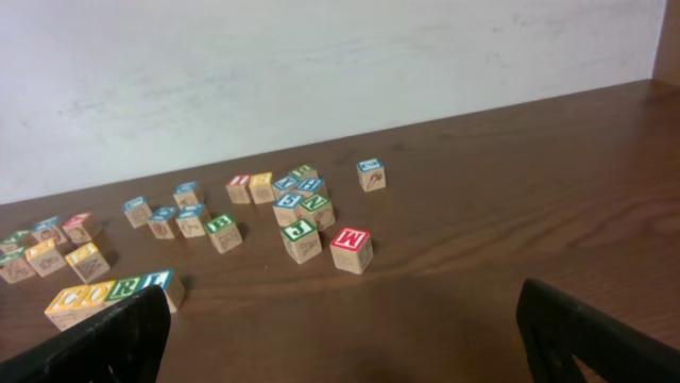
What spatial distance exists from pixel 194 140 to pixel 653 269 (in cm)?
63.0

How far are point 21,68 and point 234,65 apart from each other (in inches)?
13.03

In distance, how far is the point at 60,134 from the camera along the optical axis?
592 millimetres

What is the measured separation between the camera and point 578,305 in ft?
0.241

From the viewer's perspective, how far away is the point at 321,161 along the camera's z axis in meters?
0.561

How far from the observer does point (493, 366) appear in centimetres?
23.8

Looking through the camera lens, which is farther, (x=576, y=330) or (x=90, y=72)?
(x=90, y=72)

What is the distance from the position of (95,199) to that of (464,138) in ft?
2.080

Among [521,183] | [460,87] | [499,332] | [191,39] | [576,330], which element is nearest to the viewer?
[576,330]

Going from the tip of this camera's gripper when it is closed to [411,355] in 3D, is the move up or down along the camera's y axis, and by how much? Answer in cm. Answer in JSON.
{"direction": "down", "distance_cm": 8.9}

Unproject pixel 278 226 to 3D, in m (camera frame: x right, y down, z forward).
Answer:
(-0.071, 0.045, 0.427)

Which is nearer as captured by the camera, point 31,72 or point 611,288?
point 611,288

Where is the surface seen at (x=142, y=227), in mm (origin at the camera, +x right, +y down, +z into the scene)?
(-274, 53, 485)

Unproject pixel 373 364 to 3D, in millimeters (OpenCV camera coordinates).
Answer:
(27, 130, 255)

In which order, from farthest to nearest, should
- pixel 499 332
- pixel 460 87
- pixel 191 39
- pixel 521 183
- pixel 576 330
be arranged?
pixel 460 87 > pixel 191 39 > pixel 521 183 > pixel 499 332 > pixel 576 330

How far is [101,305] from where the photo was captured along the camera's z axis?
324 millimetres

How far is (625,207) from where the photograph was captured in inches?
13.68

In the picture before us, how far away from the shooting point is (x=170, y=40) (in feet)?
1.740

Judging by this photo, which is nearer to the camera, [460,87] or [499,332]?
[499,332]

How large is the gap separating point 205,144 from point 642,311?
2.009 feet

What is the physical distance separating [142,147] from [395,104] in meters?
0.456

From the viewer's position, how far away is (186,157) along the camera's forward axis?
2.062 ft

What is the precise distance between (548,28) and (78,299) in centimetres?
74.5

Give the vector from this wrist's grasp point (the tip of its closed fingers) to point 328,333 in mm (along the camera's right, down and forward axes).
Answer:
(-6, 84, 190)

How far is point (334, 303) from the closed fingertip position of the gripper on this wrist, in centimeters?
22.5

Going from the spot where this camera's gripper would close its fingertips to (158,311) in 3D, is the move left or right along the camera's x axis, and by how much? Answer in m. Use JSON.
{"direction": "left", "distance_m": 0.045}

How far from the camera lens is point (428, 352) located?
0.255 m
